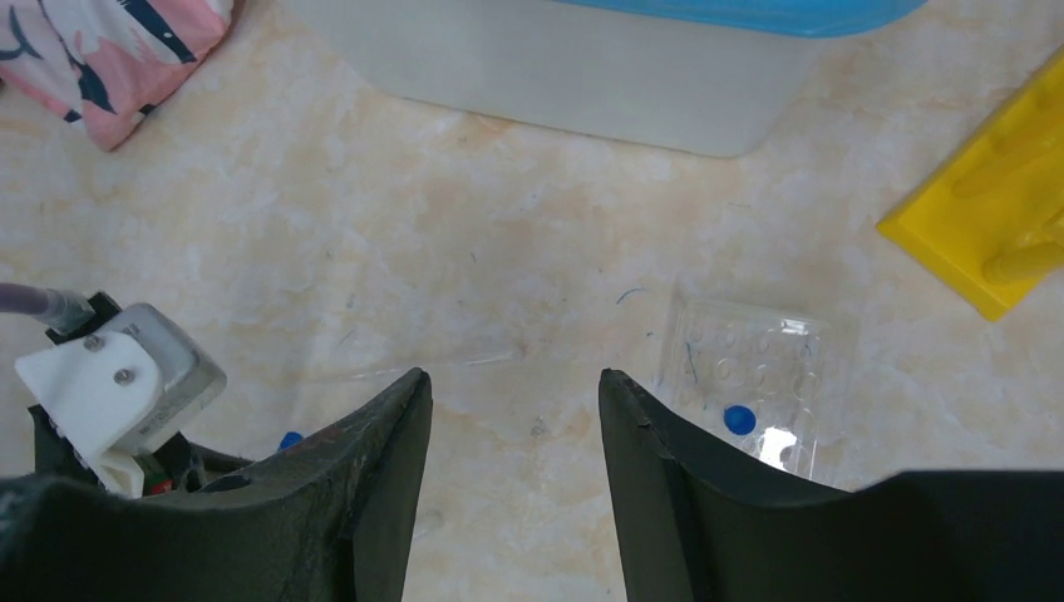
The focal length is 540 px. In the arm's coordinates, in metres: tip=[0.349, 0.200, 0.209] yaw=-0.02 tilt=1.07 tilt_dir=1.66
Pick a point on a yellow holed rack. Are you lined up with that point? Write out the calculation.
Yellow holed rack: at (976, 225)
Going straight down, the gripper lands at: (585, 396)
Gap right in the picture ≈ 0.215 m
Gap up in the picture ≈ 0.090 m
Picture right, in the arm's axes = (cos(yaw), sin(yaw)) = (cos(-0.02), sin(-0.02)) = (1.000, -0.020)
Picture up, in the arm's axes = (-sin(yaw), cos(yaw)) = (0.020, 1.000)
Move = gap right × picture right + gap up × picture up = 0.215 × (1.000, -0.020) + 0.090 × (0.020, 1.000) = (0.217, 0.086) m
Goal = tip + move = (0.349, 0.200) + (0.217, 0.086) = (0.566, 0.286) m
Length of the move = √(0.217² + 0.086²) = 0.233 m
Lined up (within 0.02 m)? 0.233 ≥ 0.02, so no
